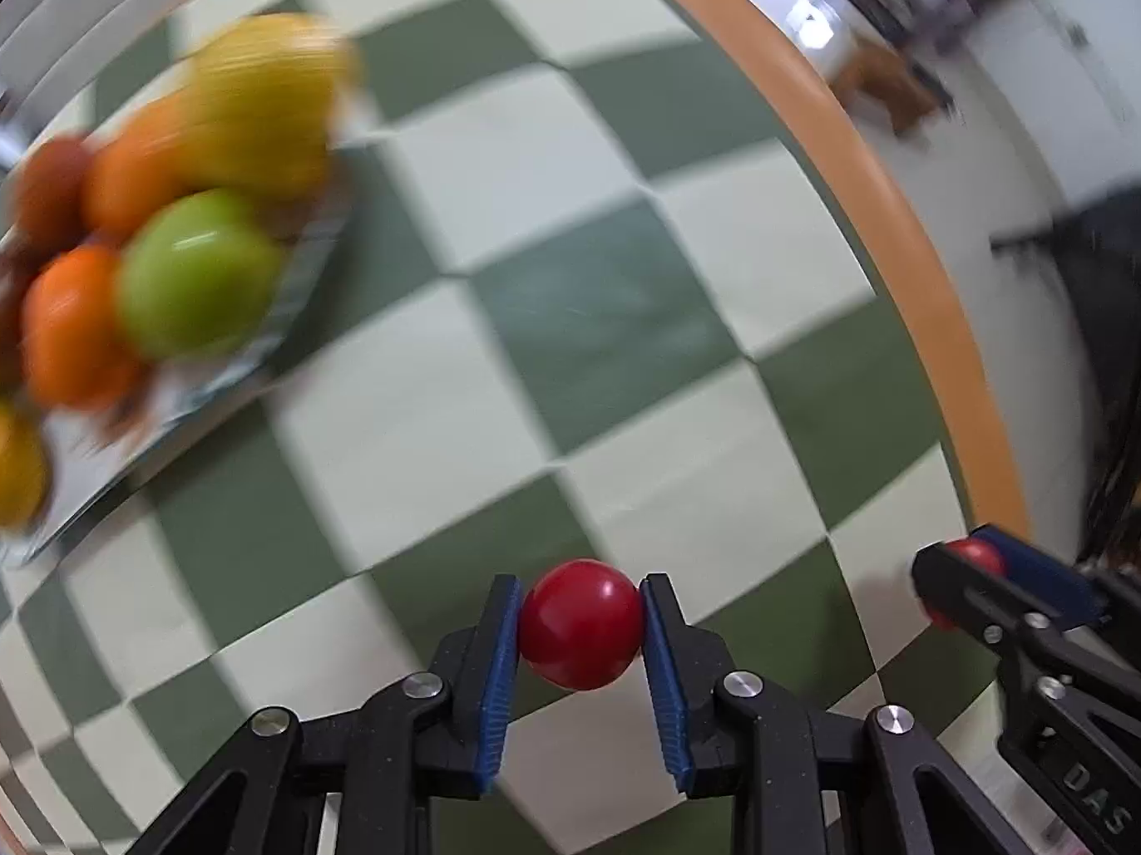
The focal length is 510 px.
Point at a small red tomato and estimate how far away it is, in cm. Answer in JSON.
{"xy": [580, 623], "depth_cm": 10.9}
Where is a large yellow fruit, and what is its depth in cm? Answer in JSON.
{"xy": [261, 86], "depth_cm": 9.1}
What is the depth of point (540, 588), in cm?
11.6
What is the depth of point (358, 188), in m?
0.168
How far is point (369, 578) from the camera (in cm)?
17.0
